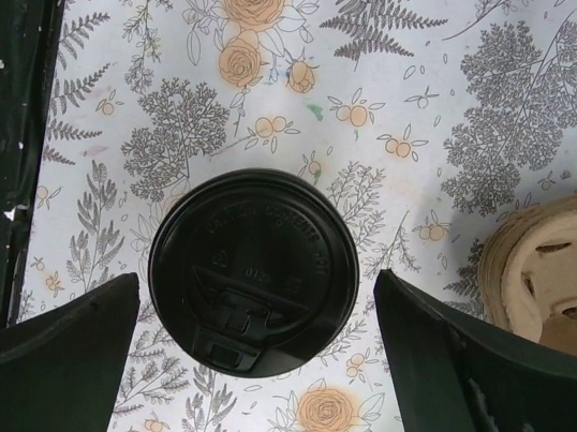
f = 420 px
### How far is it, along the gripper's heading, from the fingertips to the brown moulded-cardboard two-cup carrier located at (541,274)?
6.5 centimeters

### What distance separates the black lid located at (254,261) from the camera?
16.7 centimeters

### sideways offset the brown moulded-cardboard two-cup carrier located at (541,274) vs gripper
right: 17.6 centimeters

